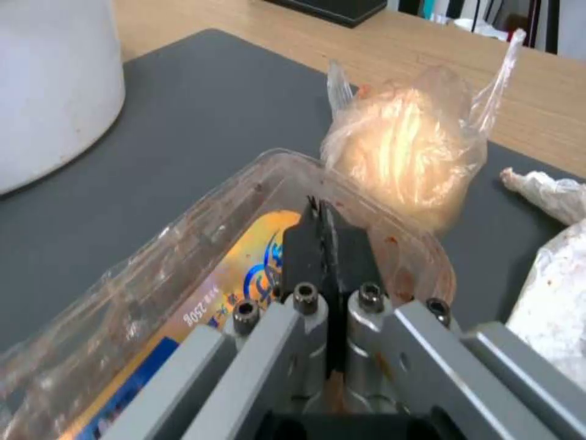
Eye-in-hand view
Is the separation between pixel 165,128 and the camera under 10 cm?
=> no
Checking: how far is pixel 532,256 from pixel 286,137? In centimetres, please.
=> 16.6 cm
Estimate the depth separation of pixel 286,137 relative to pixel 532,256. In centimetres, please.
=> 6.2 cm
So how far away from us is pixel 191,198 in this picture? In centimetres, please.
=> 18.7 cm
Report the depth value at pixel 542,218. In centimetres, please.
=> 18.6 cm
How far is pixel 567,267 from where the picture was taken? In centimetres, please.
=> 13.9 cm
